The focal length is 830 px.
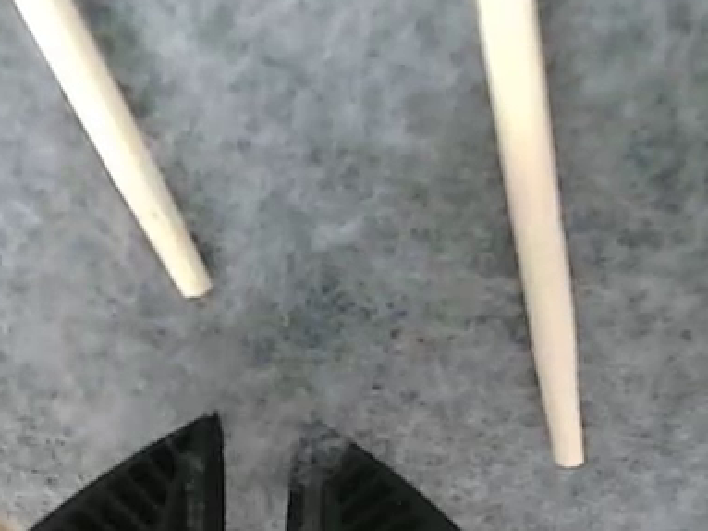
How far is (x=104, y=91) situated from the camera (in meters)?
0.10

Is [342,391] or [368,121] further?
[342,391]

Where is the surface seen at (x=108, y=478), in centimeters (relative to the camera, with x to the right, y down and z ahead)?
(-3.2, 2.8, 10.6)

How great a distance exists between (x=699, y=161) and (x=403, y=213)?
35 millimetres

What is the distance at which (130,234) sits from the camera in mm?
115

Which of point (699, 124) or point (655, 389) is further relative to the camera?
point (655, 389)

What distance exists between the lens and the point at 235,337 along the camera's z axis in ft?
0.40

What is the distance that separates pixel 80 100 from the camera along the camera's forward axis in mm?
100

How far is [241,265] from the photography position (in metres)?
0.12

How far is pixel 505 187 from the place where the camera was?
10.6 centimetres

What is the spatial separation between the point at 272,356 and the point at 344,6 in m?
0.05

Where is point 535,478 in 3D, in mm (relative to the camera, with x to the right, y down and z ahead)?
(29, 34, 133)

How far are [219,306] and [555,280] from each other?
47 mm

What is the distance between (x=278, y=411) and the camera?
0.13 m

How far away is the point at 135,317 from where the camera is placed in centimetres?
12.3

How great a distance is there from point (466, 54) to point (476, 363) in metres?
0.04

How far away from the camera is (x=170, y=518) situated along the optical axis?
105 millimetres

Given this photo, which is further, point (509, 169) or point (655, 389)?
point (655, 389)

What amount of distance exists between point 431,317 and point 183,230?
0.04 m

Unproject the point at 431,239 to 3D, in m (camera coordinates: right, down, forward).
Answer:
(0.010, -0.003, 0.112)

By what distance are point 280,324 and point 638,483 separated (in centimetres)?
6.1
